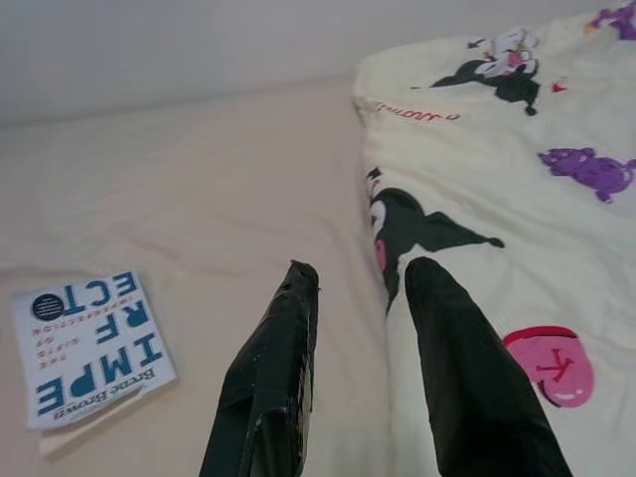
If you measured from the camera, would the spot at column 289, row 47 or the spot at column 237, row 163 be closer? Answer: spot at column 237, row 163
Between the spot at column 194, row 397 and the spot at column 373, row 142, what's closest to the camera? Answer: spot at column 194, row 397
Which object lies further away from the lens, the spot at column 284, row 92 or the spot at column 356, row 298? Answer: spot at column 284, row 92
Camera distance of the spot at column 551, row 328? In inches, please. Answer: 14.1
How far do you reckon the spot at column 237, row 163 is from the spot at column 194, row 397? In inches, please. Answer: 18.0
